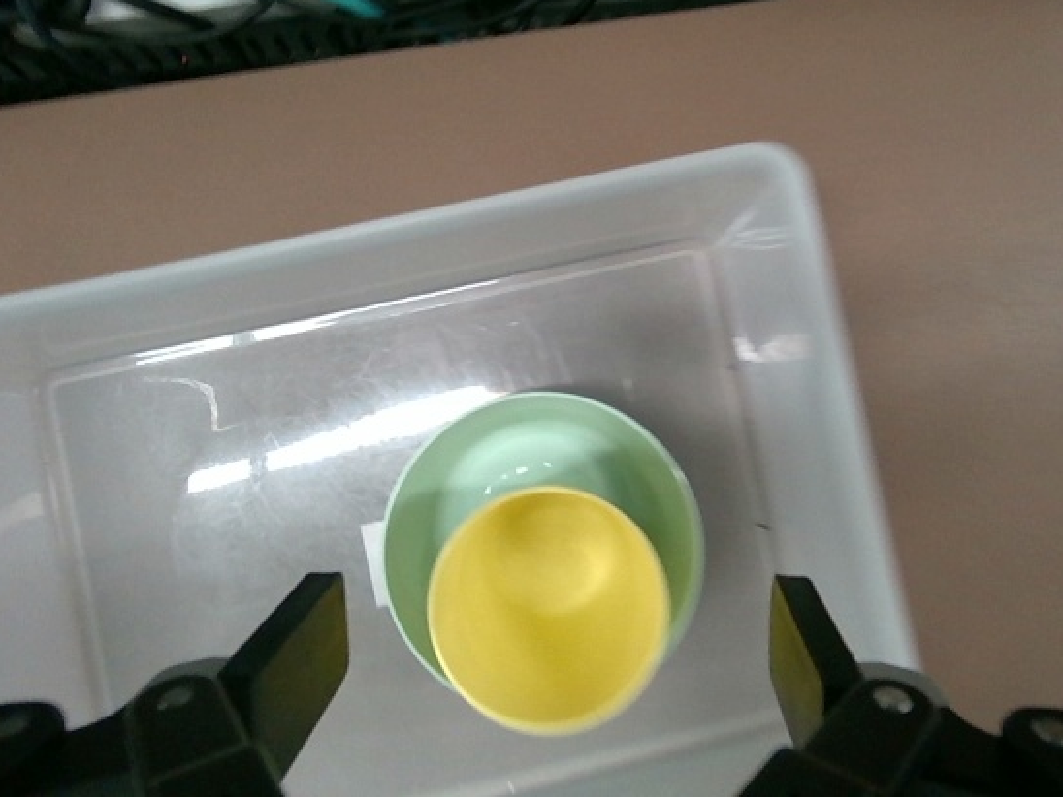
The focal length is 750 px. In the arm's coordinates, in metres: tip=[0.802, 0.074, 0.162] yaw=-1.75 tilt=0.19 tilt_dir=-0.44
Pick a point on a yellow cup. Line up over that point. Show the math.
Yellow cup: pixel (549, 588)
Going straight down, the gripper lands at: (563, 530)
Offset right in the picture ≈ -0.005 m
Offset up in the picture ≈ -0.023 m
Picture right, in the arm's axes = (cos(yaw), sin(yaw)) = (cos(-1.75), sin(-1.75)) = (-0.178, -0.984)
Picture up, in the arm's axes = (-sin(yaw), cos(yaw)) = (0.984, -0.178)
Move = offset right × picture right + offset up × picture up = -0.005 × (-0.178, -0.984) + (-0.023) × (0.984, -0.178) = (-0.022, 0.009) m
Target = tip + move = (0.802, 0.074) + (-0.022, 0.009) = (0.780, 0.083) m
Distance to move = √((-0.022)² + 0.009²) = 0.024 m
Already lined up (within 0.02 m)? 0.024 ≥ 0.02, so no
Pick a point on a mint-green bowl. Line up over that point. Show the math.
Mint-green bowl: pixel (528, 439)
Going straight down, the gripper lands at: (563, 530)
Offset right in the picture ≈ -0.015 m
Offset up in the picture ≈ 0.036 m
Picture right, in the arm's axes = (cos(yaw), sin(yaw)) = (cos(-1.75), sin(-1.75)) = (-0.178, -0.984)
Picture up, in the arm's axes = (-sin(yaw), cos(yaw)) = (0.984, -0.178)
Move = offset right × picture right + offset up × picture up = -0.015 × (-0.178, -0.984) + 0.036 × (0.984, -0.178) = (0.038, 0.008) m
Target = tip + move = (0.802, 0.074) + (0.038, 0.008) = (0.840, 0.082) m
Distance to move = √(0.038² + 0.008²) = 0.039 m
Already lined up (within 0.02 m)? 0.039 ≥ 0.02, so no
